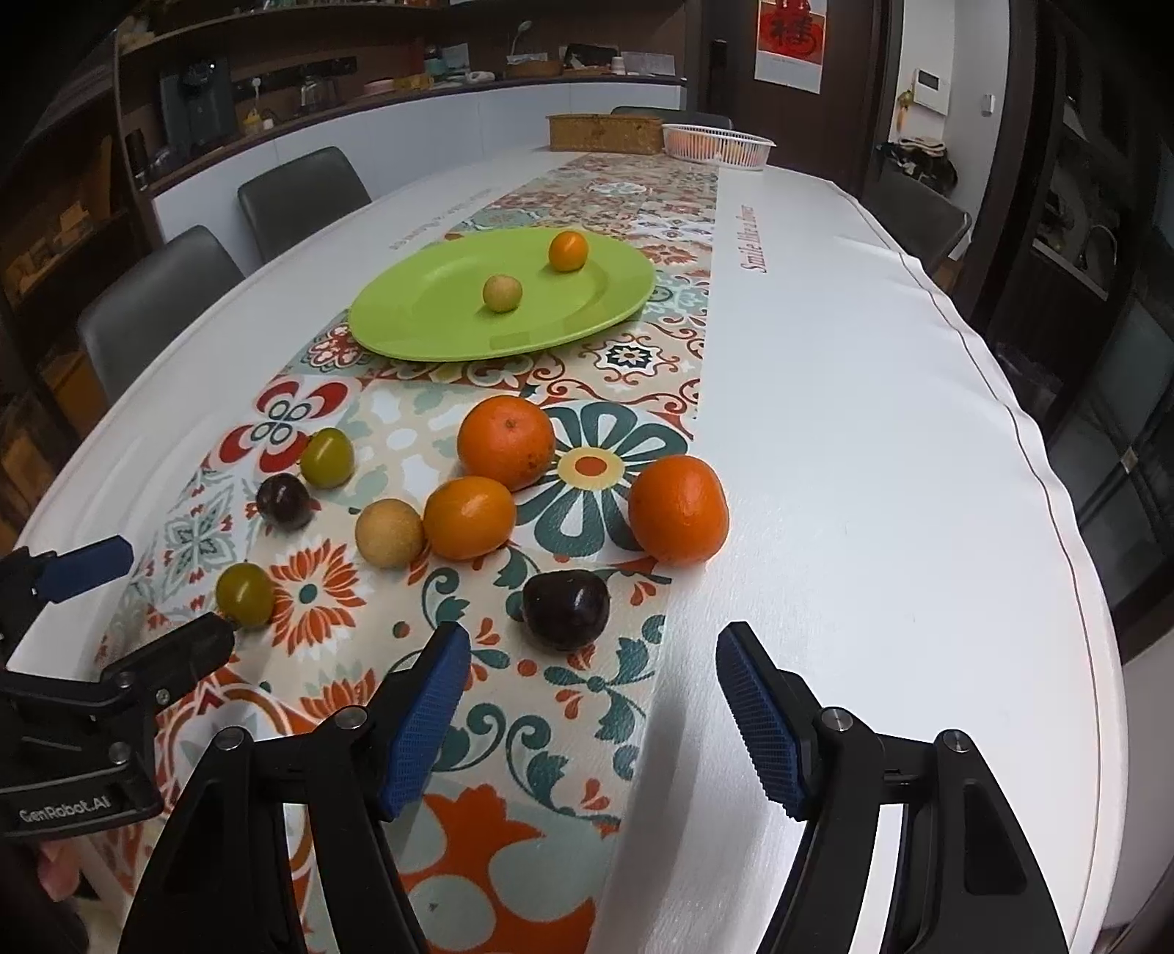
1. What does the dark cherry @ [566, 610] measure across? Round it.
Looks like 3 centimeters.
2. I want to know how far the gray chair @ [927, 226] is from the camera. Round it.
44 centimeters, roughly.
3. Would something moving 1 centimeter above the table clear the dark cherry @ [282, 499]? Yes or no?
No.
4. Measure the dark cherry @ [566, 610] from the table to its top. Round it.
Its top is 2 centimeters up.
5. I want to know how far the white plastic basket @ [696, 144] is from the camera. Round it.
Somewhere near 72 centimeters.
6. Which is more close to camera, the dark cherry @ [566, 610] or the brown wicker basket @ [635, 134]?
The dark cherry is closer to the camera.
